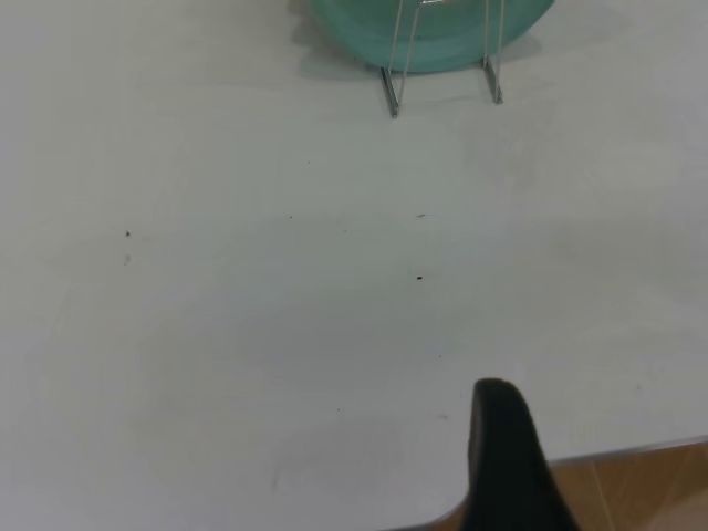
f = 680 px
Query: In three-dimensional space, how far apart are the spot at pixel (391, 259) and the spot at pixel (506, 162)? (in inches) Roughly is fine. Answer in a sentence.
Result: The 3D distance between the spot at pixel (391, 259) and the spot at pixel (506, 162) comes to 5 in.
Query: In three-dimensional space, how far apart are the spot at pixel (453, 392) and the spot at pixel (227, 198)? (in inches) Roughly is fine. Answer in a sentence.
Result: The 3D distance between the spot at pixel (453, 392) and the spot at pixel (227, 198) comes to 9 in.
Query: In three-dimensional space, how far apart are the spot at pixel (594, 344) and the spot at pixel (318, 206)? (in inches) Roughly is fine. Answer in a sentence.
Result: The 3D distance between the spot at pixel (594, 344) and the spot at pixel (318, 206) comes to 9 in.
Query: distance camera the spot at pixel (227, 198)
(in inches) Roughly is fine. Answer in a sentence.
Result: The spot at pixel (227, 198) has a depth from the camera of 20 in.
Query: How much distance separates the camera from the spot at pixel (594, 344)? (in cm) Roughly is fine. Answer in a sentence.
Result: The distance from the camera to the spot at pixel (594, 344) is 45 cm.
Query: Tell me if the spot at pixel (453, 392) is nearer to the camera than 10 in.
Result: nope
